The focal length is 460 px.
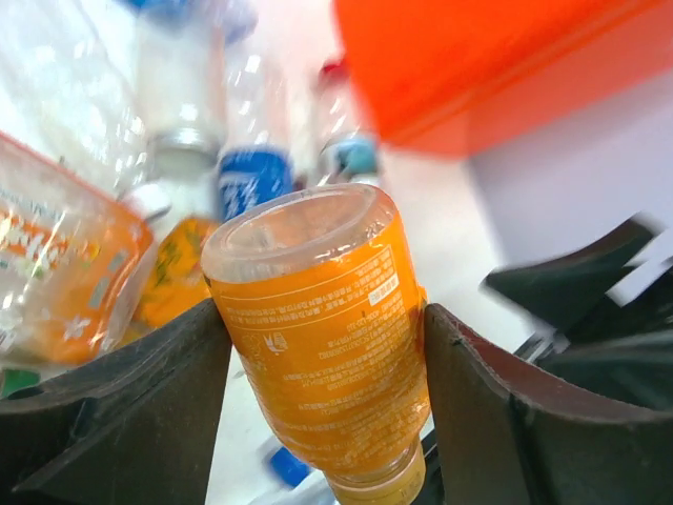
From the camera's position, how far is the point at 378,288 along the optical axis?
4.73 inches

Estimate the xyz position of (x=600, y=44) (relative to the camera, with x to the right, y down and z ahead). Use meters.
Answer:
(0.247, -0.194, 0.420)

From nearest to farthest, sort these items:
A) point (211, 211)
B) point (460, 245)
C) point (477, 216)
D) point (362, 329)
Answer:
point (362, 329) < point (211, 211) < point (460, 245) < point (477, 216)

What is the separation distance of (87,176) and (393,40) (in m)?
0.379

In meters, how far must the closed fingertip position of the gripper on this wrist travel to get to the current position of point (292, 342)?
0.032

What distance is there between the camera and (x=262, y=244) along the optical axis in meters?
0.126

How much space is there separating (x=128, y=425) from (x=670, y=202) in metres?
0.725

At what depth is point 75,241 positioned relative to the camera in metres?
0.258

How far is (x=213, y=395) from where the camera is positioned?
12.6 cm

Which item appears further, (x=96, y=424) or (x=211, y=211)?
(x=211, y=211)

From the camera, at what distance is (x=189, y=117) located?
345 millimetres

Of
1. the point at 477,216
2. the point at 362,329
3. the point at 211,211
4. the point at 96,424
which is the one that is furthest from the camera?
the point at 477,216

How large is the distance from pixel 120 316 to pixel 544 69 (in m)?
0.441

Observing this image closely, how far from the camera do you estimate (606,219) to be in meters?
0.662

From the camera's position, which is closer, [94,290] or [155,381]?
[155,381]

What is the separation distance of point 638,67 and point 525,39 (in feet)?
0.551

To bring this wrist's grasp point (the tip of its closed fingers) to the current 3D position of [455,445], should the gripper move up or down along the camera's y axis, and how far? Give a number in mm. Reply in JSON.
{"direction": "down", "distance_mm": 26}

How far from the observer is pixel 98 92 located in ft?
1.029

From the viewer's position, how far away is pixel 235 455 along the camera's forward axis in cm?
35.6

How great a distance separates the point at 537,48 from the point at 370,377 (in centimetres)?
41.0

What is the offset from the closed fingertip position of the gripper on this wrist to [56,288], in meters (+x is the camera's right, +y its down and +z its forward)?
(-0.151, 0.001, 0.102)

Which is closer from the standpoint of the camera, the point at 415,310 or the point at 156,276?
the point at 415,310

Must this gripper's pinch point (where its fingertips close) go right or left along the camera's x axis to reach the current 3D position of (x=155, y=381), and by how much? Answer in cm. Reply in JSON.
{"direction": "left", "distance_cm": 3.1}

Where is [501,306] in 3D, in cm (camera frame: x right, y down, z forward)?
(25.2, 8.3, 69.1)

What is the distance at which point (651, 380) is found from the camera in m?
0.221

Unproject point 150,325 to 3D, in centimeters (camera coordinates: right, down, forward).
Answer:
(-12.4, 4.9, 30.3)

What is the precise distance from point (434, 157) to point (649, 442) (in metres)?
0.662
